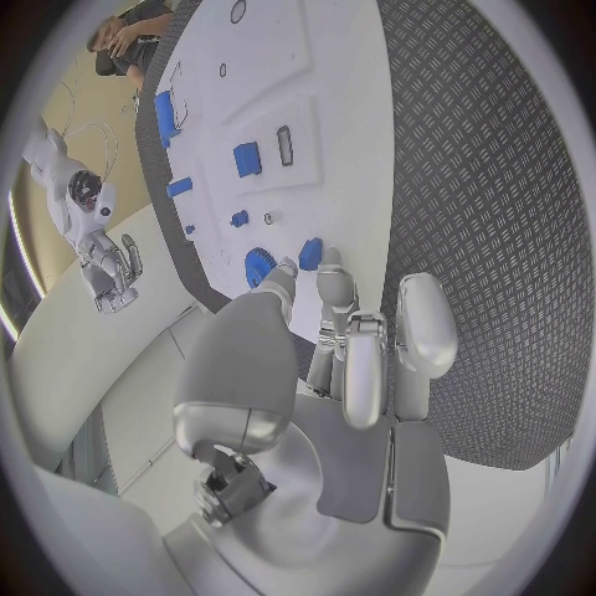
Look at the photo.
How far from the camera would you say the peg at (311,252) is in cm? 13.0 cm.
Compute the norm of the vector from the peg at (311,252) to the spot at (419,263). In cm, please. 8.3 cm.
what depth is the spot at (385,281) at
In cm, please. 12.4 cm.
